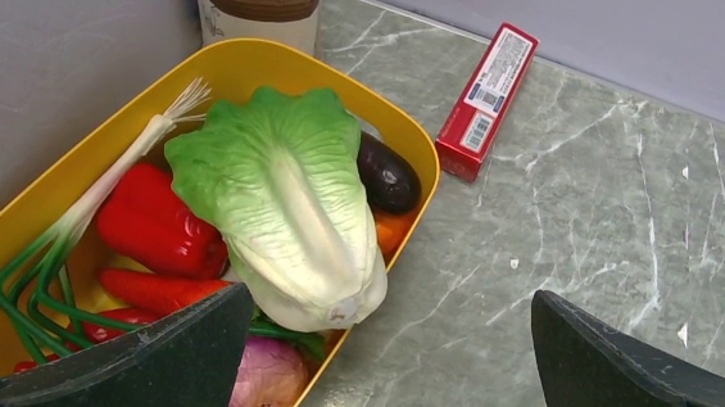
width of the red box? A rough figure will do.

5 centimetres

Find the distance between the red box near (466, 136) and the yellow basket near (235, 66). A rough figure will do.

21 centimetres

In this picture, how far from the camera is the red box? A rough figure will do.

48 centimetres

